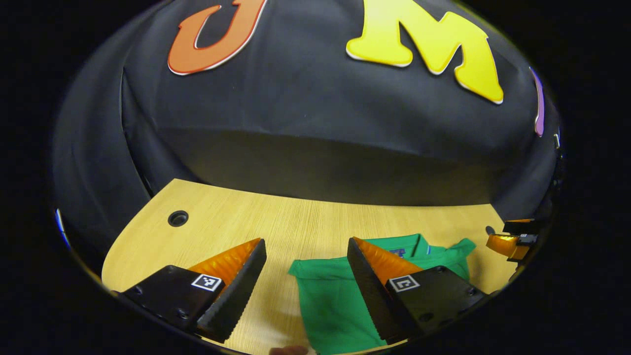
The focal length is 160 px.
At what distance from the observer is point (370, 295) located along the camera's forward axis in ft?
0.24

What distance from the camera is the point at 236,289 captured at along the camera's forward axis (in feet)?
0.21

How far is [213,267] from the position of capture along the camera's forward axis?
76mm

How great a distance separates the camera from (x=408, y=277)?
0.207 feet

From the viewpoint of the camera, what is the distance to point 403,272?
7.6cm

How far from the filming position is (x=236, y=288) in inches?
2.50

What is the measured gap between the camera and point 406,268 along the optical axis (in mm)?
81

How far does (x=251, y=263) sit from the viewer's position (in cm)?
9.8
